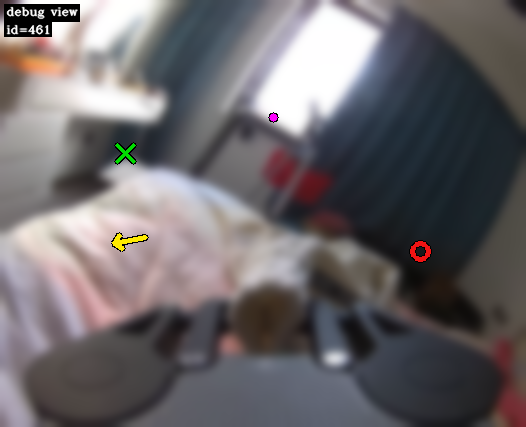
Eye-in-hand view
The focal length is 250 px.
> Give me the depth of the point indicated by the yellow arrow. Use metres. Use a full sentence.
The scene depth at the point indicated by the yellow arrow is 0.28m.
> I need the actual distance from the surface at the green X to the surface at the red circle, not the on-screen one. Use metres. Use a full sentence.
Going straight from the surface at the green X to the surface at the red circle covers 2.46m.
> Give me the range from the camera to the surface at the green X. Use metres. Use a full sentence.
The depth of the surface at the green X is 1.61m.
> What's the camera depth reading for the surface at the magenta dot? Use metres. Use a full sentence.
The surface at the magenta dot has a depth from the camera of 1.76m.
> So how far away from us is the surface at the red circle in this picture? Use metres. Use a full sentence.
The surface at the red circle is at a depth of 1.71m.
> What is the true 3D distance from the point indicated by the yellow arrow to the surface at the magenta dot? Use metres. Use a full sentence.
Taking depth into account, the point indicated by the yellow arrow and the surface at the magenta dot are 1.73m apart.
